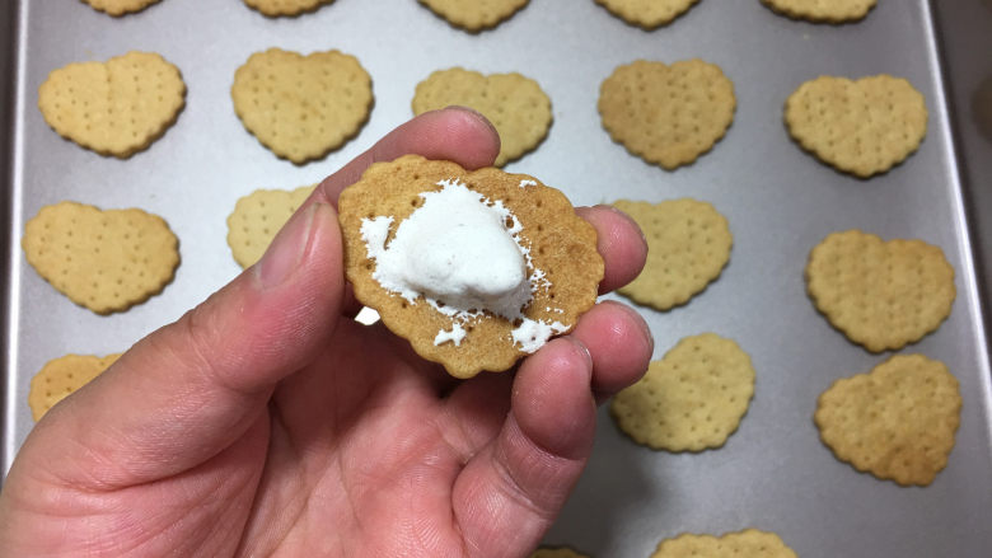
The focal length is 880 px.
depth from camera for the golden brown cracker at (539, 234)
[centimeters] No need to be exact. 17 cm
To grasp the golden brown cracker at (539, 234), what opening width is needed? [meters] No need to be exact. 0.05 m
